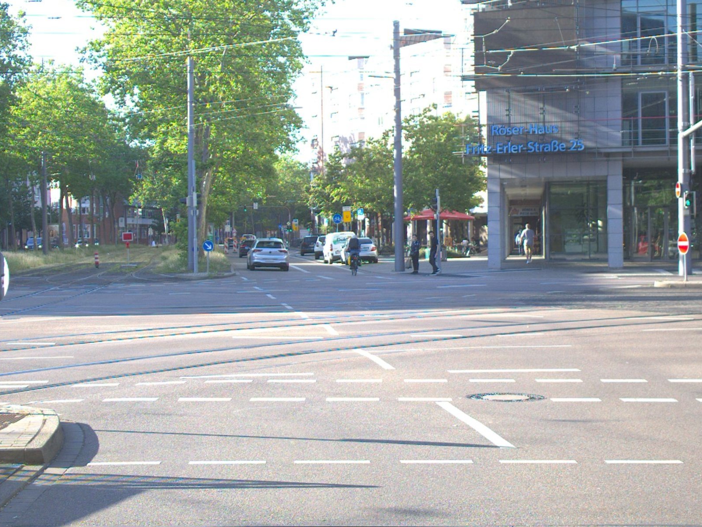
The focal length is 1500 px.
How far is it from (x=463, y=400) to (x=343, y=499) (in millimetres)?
5506

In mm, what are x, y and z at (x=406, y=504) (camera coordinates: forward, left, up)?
(8676, -320, -1379)

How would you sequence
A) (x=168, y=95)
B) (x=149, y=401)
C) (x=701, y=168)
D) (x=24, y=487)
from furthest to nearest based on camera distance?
(x=168, y=95)
(x=701, y=168)
(x=149, y=401)
(x=24, y=487)

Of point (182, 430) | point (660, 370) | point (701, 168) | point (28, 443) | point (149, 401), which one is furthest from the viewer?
point (701, 168)

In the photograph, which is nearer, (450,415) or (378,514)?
(378,514)

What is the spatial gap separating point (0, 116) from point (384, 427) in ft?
203

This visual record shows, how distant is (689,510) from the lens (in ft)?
28.2

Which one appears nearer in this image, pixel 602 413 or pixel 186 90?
pixel 602 413

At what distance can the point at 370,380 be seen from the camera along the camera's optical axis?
1634cm

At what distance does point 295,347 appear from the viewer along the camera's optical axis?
21.3 meters

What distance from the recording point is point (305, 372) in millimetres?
17231

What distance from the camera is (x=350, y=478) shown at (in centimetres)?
961

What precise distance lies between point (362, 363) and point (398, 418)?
554 cm

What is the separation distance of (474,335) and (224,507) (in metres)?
14.9

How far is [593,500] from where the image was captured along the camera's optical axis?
28.9 feet

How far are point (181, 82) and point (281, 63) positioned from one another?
929 cm

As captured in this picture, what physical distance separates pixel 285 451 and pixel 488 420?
2.40m

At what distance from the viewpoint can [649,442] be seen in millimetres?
11436

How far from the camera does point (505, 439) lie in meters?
11.6

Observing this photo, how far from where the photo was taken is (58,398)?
585 inches

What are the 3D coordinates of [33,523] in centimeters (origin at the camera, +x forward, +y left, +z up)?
(818, 173, -141)

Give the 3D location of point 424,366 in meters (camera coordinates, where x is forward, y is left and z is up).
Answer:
(17.83, -0.86, -1.22)
